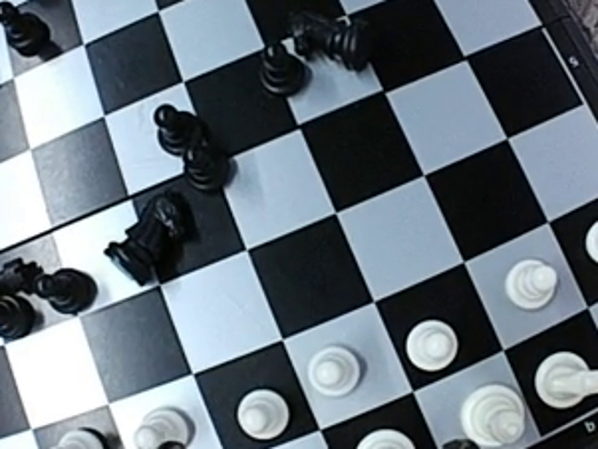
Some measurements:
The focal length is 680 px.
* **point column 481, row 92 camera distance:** 22.5 centimeters
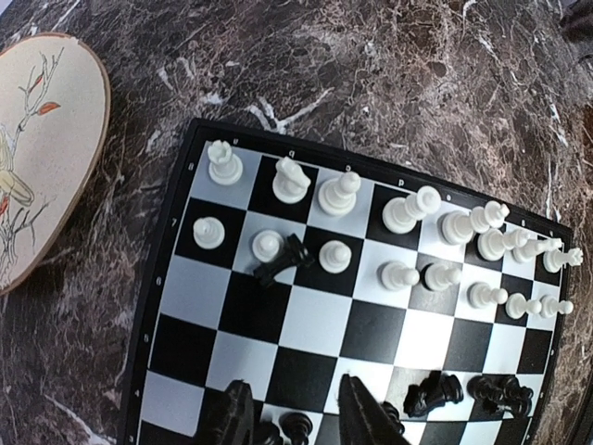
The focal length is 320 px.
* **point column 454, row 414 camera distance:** 14.8 centimeters
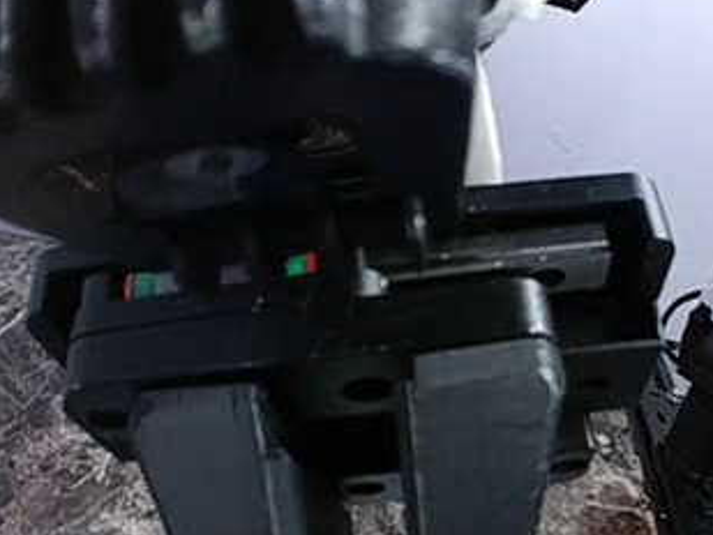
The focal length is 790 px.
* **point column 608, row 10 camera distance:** 63.0 centimeters
